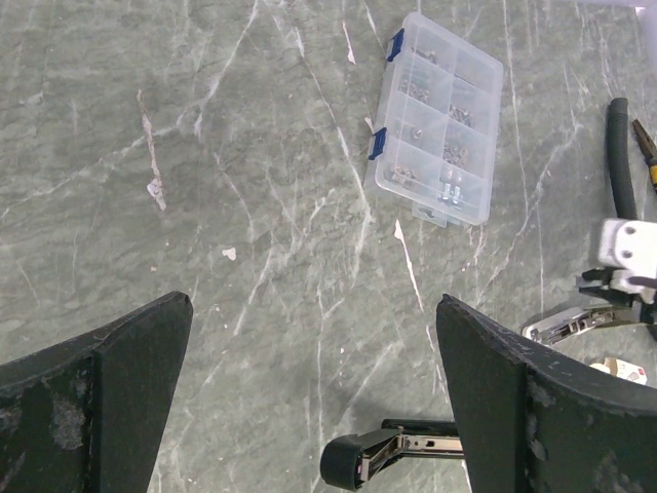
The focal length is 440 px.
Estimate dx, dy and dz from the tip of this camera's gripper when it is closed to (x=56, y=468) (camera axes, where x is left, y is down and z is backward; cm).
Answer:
(4.2, 2.0, 7.3)

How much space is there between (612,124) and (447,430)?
0.522m

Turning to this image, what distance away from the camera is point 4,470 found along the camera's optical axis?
0.213 ft

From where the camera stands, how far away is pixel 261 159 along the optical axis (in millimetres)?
412

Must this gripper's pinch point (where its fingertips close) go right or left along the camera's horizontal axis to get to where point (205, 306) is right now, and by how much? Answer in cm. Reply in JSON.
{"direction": "left", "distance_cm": 9.6}

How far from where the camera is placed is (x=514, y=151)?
56.3cm

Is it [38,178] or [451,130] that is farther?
[451,130]

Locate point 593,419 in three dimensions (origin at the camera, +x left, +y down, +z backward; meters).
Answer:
(-0.037, 0.024, -0.060)

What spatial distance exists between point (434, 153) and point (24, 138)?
360mm

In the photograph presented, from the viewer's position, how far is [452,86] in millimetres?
481

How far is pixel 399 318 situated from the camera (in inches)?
17.61

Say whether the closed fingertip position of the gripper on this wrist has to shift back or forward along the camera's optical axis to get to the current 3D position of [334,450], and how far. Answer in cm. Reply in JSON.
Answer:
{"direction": "forward", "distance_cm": 13.4}

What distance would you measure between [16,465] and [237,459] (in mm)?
325

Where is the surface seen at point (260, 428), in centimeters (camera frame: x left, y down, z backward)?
(5.7, 15.3, -37.0)

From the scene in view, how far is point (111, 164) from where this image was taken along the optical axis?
0.355 metres

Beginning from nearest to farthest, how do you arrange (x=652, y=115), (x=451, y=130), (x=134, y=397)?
(x=134, y=397)
(x=451, y=130)
(x=652, y=115)

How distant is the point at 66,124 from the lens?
346 millimetres

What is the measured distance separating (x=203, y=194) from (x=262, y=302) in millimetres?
106

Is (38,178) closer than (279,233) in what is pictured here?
Yes

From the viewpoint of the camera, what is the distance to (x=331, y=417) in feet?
1.310

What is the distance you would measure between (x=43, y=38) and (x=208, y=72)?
0.130 metres

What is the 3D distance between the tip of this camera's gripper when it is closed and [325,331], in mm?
269

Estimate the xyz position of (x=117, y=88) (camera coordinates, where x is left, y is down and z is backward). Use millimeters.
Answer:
(176, -131, -368)

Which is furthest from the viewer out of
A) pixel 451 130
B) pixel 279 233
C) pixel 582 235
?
pixel 582 235

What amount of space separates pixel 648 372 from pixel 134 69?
0.726 m

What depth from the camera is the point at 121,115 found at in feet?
1.199

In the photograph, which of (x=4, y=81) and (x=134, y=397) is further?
(x=4, y=81)
